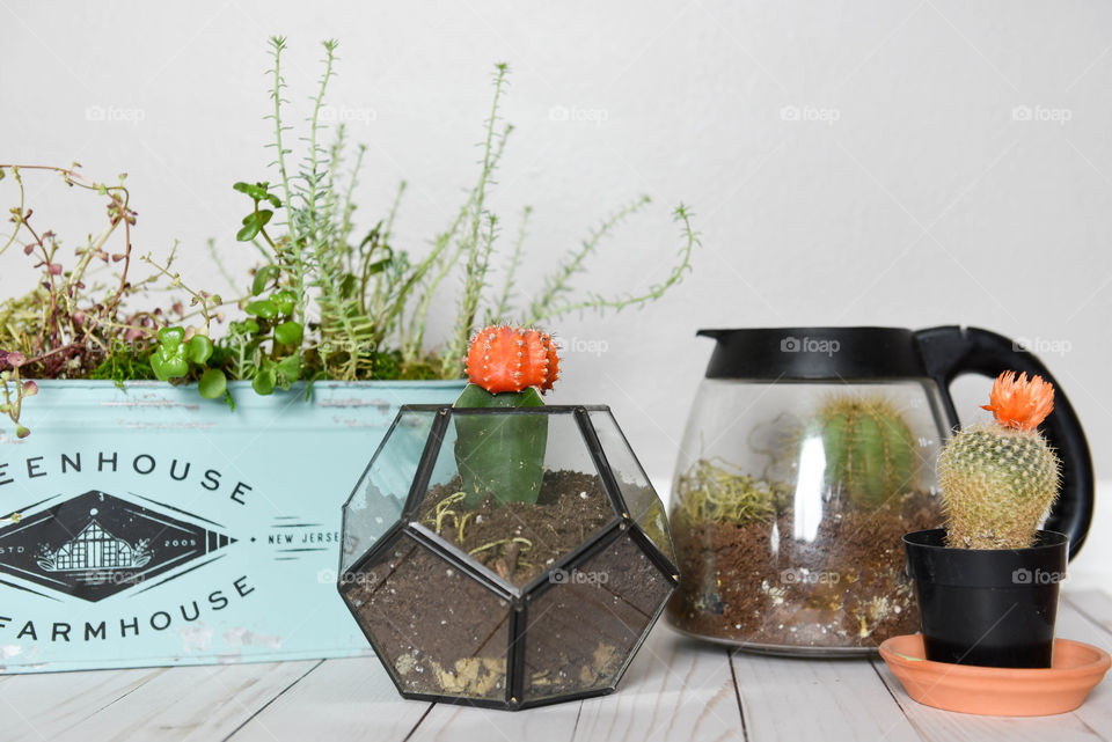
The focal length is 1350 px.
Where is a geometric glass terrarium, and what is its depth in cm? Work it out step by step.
Pixel: (506, 553)
Edges: (344, 546), (673, 563)
Apparent size = sqrt((673 - 344)^2 + (563 - 546)^2) = 329 px
Physical size: about 14.0 cm
Depth = focal length * physical size / apparent size = 1350 * 14.0 / 329 = 57.4 cm
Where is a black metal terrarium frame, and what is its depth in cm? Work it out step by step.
Pixel: (491, 580)
Edges: (343, 531), (677, 568)
Apparent size = sqrt((677 - 343)^2 + (568 - 531)^2) = 336 px
Physical size: about 14.1 cm
Depth = focal length * physical size / apparent size = 1350 * 14.1 / 336 = 56.7 cm
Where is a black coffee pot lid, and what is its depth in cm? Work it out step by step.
Pixel: (814, 353)
Edges: (712, 353), (919, 353)
Apparent size = 919 - 712 = 207 px
Physical size: about 9.8 cm
Depth = focal length * physical size / apparent size = 1350 * 9.8 / 207 = 63.9 cm
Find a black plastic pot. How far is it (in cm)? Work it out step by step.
Pixel: (987, 599)
Edges: (915, 585), (1056, 612)
Apparent size = sqrt((1056 - 915)^2 + (612 - 585)^2) = 144 px
Physical size: about 6.0 cm
Depth = focal length * physical size / apparent size = 1350 * 6.0 / 144 = 56.2 cm
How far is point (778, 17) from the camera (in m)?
0.826
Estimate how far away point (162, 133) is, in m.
0.815
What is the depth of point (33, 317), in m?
0.656
